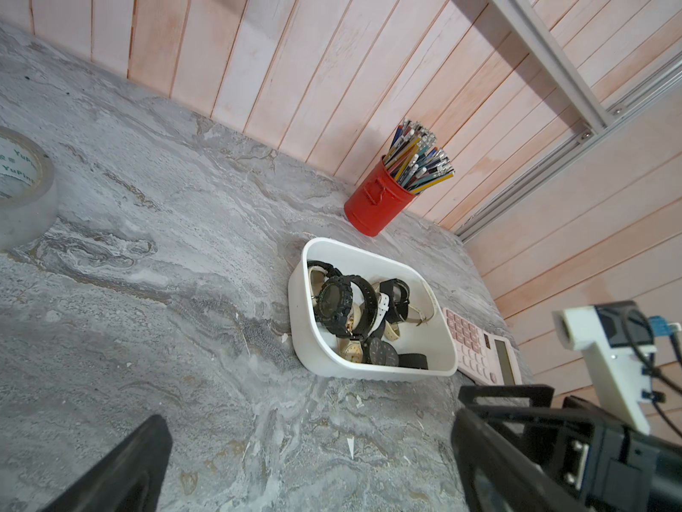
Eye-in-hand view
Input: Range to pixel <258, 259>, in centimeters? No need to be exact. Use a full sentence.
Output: Pixel <258, 259> is at a depth of 37cm.
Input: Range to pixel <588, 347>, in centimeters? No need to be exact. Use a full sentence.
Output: Pixel <588, 347> is at a depth of 24cm.
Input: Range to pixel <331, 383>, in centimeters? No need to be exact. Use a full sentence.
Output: Pixel <331, 383> is at a depth of 34cm.
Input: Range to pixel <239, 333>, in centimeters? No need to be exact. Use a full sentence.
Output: Pixel <239, 333> is at a depth of 30cm.
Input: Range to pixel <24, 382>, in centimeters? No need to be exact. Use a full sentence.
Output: Pixel <24, 382> is at a depth of 18cm.
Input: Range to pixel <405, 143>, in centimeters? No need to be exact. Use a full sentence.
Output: Pixel <405, 143> is at a depth of 47cm.
